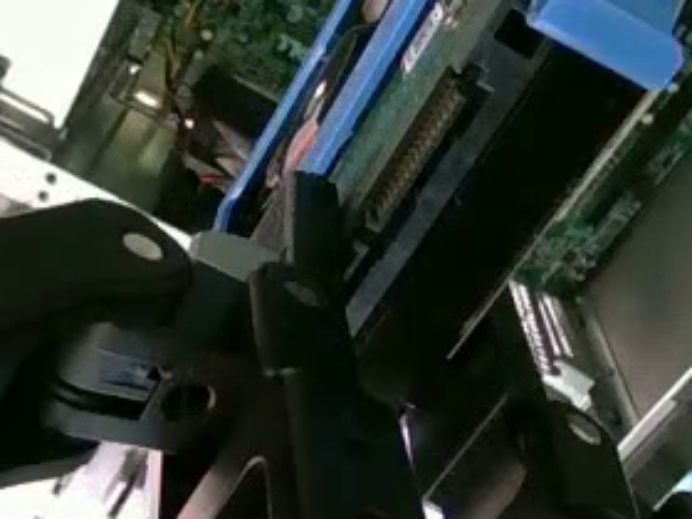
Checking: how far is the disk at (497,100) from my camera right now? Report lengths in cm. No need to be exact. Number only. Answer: 13
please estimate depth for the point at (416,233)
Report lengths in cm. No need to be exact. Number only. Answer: 13
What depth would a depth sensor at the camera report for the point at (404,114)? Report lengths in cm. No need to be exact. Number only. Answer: 14
